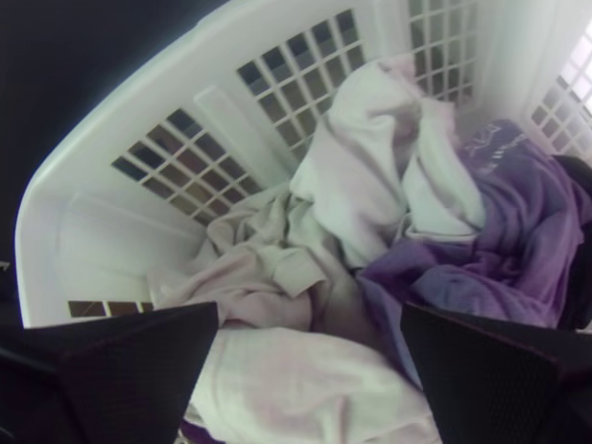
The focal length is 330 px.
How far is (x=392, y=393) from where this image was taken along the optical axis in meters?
0.158

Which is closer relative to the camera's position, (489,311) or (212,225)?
(489,311)

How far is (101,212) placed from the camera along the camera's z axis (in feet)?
0.885

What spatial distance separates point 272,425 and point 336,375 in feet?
0.152

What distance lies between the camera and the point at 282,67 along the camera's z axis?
240mm

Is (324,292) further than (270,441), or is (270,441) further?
(324,292)

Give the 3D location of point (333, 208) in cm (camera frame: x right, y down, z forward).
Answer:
(2.8, -1.0, 25.2)

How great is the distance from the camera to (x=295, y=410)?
0.160 metres

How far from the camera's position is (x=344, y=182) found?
10.04 inches

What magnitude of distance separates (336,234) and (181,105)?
0.511 feet

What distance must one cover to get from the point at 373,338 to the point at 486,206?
0.129 m

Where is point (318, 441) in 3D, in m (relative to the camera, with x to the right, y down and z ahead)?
(0.011, 0.122, 0.155)

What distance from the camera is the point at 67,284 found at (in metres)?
0.224

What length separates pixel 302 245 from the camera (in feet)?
0.914

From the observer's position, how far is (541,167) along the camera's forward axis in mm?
202

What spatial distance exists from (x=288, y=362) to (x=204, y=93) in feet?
0.641

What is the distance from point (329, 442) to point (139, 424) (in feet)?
0.428

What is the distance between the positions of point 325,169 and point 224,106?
9.5 centimetres

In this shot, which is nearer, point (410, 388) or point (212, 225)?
point (410, 388)

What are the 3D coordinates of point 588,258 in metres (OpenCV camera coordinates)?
(0.245, 0.029, 0.196)

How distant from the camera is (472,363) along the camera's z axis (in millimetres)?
67
